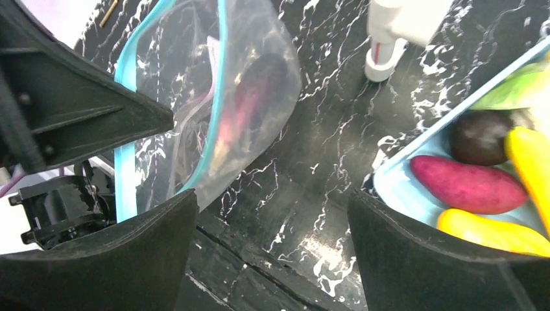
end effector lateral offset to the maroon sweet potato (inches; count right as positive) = 8
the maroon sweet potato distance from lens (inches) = 11
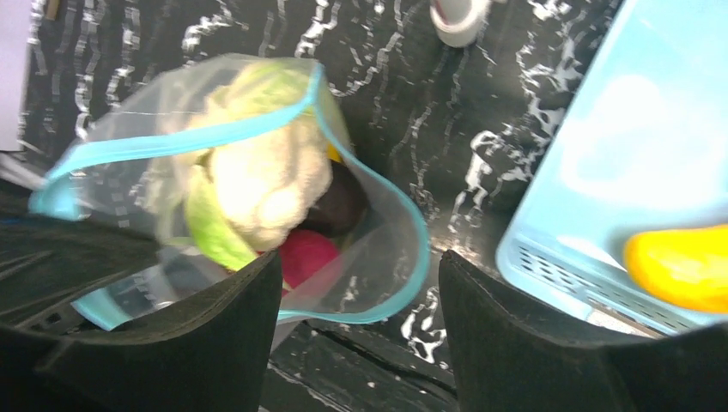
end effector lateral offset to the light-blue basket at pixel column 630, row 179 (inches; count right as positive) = 8
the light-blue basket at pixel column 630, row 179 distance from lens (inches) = 11
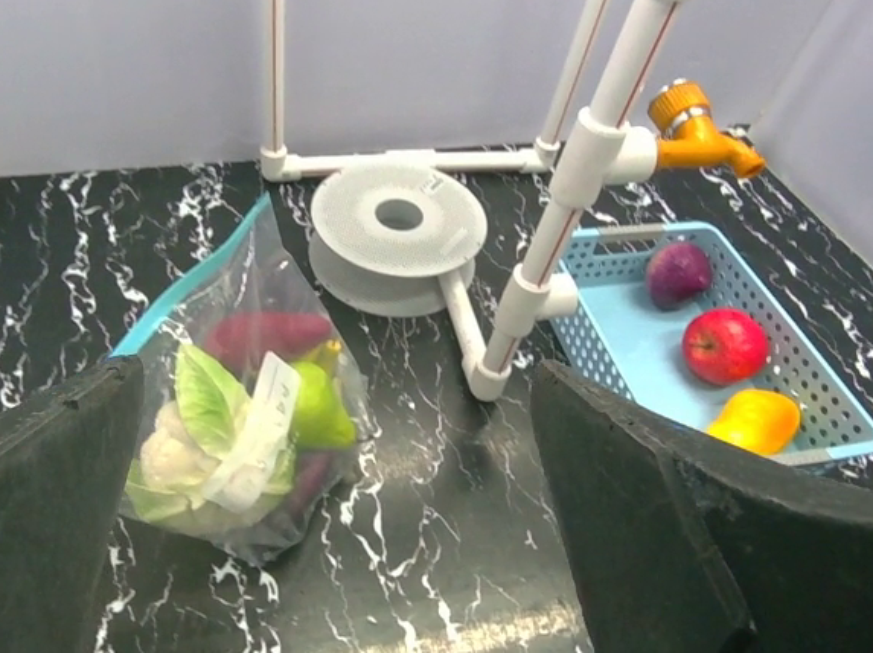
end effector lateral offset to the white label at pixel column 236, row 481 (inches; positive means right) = -3
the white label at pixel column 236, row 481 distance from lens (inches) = 18
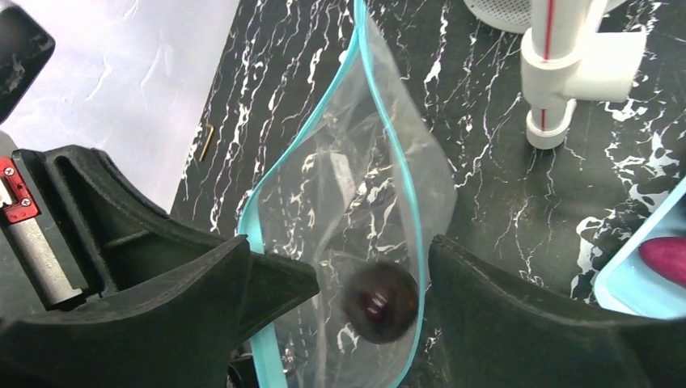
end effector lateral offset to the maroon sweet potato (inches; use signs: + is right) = 10
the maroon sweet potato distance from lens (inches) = 10
